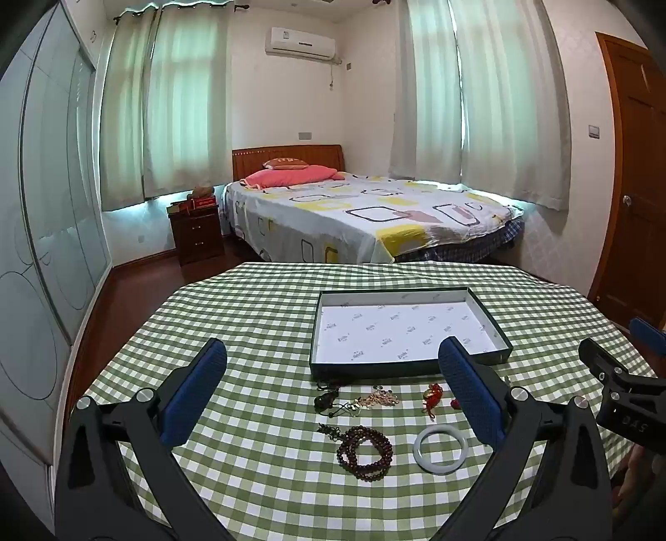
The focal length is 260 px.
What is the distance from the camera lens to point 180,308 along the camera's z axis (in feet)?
1.75

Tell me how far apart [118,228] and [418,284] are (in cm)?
264.5

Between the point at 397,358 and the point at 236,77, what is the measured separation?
291.3 centimetres

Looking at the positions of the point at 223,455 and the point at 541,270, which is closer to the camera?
the point at 223,455

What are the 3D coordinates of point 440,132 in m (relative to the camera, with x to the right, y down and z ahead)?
(0.880, -1.120, 1.777)

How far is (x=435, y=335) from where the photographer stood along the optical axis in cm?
43.7

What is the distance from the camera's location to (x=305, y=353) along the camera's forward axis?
0.41 m

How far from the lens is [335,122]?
9.356 ft

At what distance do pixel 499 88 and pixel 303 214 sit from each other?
171.5 cm

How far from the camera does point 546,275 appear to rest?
1.42m

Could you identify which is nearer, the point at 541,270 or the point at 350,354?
the point at 350,354

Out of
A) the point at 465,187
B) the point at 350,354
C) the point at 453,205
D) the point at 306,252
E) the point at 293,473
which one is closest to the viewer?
the point at 293,473

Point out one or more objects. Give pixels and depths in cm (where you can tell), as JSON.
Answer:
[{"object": "white bangle", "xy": [440, 448]}, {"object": "dark pendant", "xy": [327, 402], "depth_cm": 31.2}, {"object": "red charm", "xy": [433, 395], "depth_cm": 30.6}, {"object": "bed", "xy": [366, 217], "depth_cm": 97.4}, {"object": "green checked tablecloth", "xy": [258, 316], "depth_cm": 51.0}, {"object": "nightstand", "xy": [196, 233], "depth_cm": 202.6}]

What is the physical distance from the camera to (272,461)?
0.766 feet

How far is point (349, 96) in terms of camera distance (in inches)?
102.27

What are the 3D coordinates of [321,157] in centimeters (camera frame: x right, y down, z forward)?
(-14.0, -132.5, 287.7)

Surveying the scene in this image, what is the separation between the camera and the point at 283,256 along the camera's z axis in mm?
1354
